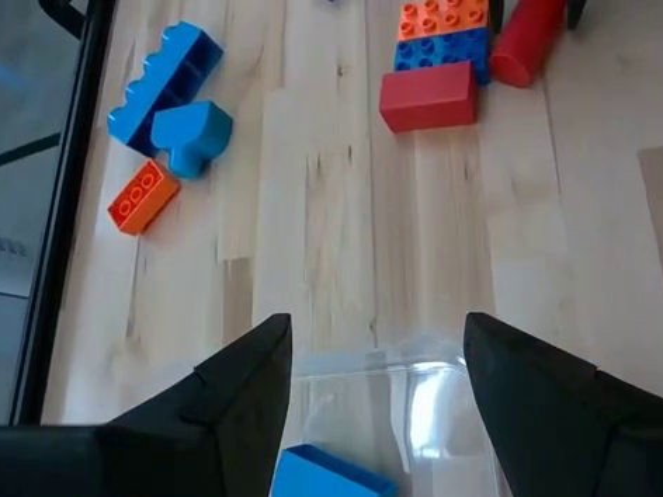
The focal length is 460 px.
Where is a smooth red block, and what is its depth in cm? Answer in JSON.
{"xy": [526, 41], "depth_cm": 28.1}
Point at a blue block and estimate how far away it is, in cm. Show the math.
Position in the image: (180, 65)
Opposite edges: (124, 144), (201, 31)
Size in pixels = √((201 − 124)² + (144 − 31)²) = 137 px
Actual size ≈ 12.4 cm
Distance from the camera = focal length × actual size ÷ size in pixels = 460 × 12.4 ÷ 137 = 41.6 cm
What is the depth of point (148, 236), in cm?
41.6
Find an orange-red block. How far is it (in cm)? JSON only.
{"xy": [142, 198], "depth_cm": 40.4}
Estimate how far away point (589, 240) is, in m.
0.260
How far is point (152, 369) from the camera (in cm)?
37.1
